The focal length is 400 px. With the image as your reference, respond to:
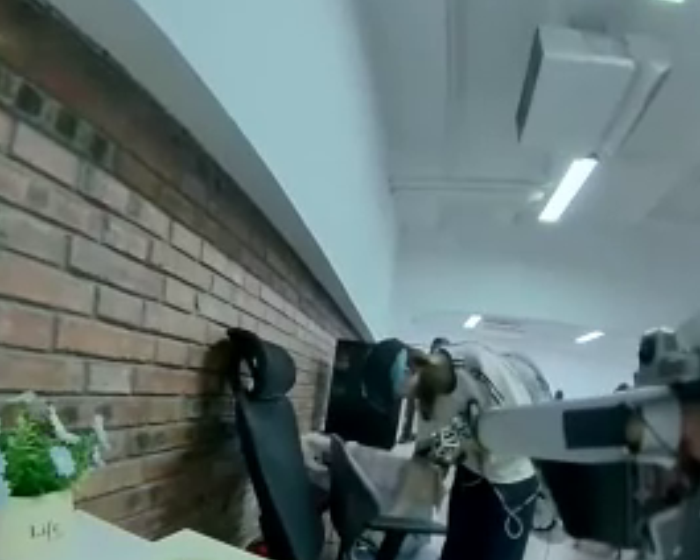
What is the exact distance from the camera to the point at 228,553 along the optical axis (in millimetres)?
326

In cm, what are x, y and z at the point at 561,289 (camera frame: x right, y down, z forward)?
(214.7, 2.5, 423.5)

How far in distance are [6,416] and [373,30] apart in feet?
9.013

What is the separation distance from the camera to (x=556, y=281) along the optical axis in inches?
167.35

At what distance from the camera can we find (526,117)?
105.12 inches

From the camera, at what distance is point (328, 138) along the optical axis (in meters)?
1.360

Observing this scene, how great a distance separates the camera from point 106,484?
50.5 centimetres

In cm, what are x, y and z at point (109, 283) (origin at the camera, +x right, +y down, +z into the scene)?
(-36.1, -0.8, 54.2)

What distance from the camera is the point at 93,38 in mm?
452

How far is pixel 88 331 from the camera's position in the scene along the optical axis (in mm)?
492

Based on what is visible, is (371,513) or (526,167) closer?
(371,513)

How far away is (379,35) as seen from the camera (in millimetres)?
2479

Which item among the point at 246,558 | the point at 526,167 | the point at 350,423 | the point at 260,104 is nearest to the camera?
the point at 246,558

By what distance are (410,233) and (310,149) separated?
3.511 m

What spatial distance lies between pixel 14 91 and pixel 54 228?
0.613ft

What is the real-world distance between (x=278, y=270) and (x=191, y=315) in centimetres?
55.8

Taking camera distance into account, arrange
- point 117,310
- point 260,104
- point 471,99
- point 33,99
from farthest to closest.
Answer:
point 471,99 → point 260,104 → point 117,310 → point 33,99

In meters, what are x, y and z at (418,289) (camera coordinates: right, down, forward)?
(0.728, 0.089, 4.509)

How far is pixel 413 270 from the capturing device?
14.865 feet

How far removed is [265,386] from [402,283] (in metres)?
3.789

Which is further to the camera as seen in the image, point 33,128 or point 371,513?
point 371,513

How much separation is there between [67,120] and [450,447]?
1.501 meters
